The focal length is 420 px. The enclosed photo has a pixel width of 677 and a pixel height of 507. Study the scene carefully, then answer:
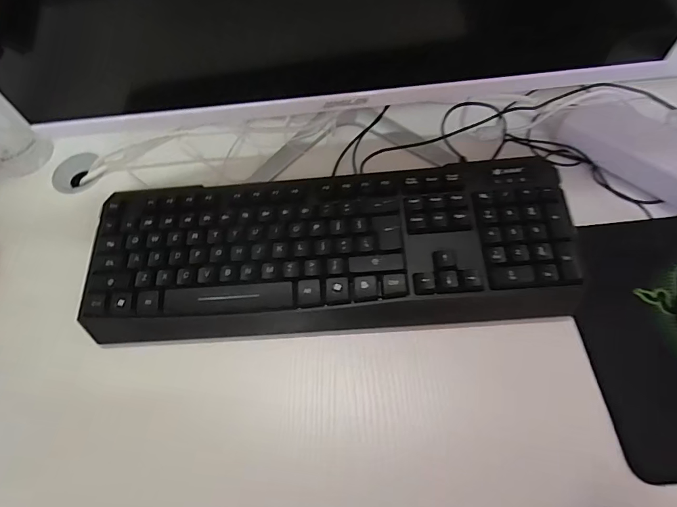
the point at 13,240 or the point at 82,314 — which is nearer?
the point at 82,314

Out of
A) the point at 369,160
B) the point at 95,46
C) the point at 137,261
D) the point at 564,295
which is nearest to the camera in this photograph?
the point at 564,295

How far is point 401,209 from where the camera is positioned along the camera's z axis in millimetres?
380

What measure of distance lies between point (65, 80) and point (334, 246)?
500 millimetres

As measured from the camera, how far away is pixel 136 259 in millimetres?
379

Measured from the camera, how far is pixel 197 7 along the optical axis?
0.720 m

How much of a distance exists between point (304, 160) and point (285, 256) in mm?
135

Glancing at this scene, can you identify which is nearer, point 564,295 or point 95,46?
point 564,295

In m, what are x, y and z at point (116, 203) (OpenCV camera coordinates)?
(-0.218, -0.049, 0.410)

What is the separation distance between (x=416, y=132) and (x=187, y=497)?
0.439 metres

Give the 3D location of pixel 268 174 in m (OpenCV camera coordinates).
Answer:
(-0.076, -0.086, 0.452)

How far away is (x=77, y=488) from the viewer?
0.359m

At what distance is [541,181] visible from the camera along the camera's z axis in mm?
386

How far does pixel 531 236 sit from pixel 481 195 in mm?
56

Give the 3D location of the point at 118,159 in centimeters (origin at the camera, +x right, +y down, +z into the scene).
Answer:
(-24.5, -10.5, 46.5)

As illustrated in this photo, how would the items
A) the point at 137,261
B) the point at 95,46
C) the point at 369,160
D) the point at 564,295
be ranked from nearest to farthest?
the point at 564,295 → the point at 137,261 → the point at 369,160 → the point at 95,46

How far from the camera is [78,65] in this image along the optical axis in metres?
0.605

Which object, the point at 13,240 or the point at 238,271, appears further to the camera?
the point at 13,240

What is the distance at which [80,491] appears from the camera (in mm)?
360

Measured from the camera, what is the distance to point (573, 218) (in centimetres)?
37.8

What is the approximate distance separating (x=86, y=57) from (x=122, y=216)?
0.370m

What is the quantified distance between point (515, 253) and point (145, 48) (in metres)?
0.671

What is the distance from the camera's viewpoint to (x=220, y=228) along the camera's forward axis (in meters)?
0.387
